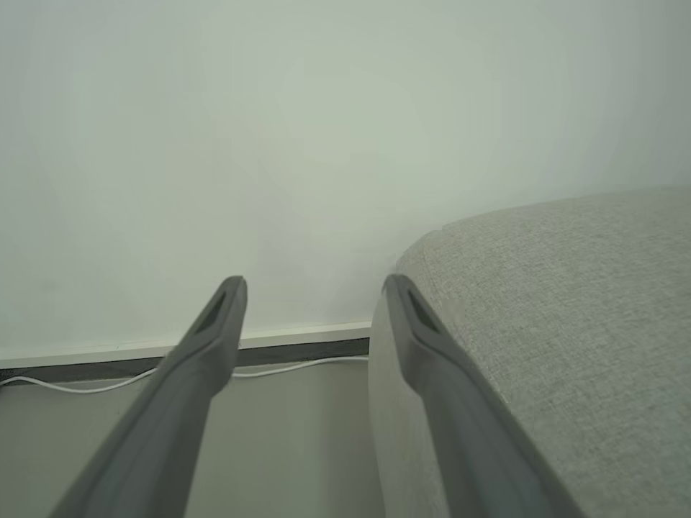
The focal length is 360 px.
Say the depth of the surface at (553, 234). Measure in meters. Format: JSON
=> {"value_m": 0.234}
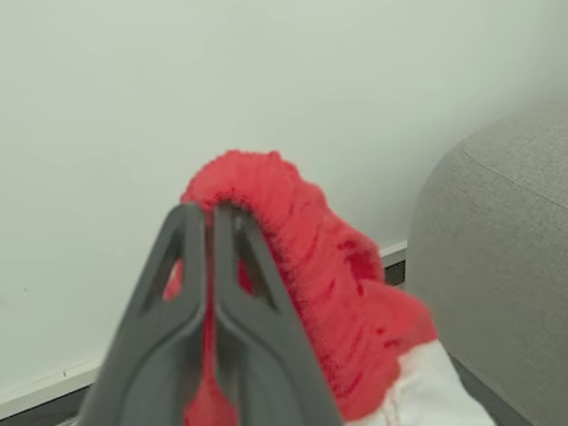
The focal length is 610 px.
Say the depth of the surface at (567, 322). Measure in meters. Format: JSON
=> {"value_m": 0.511}
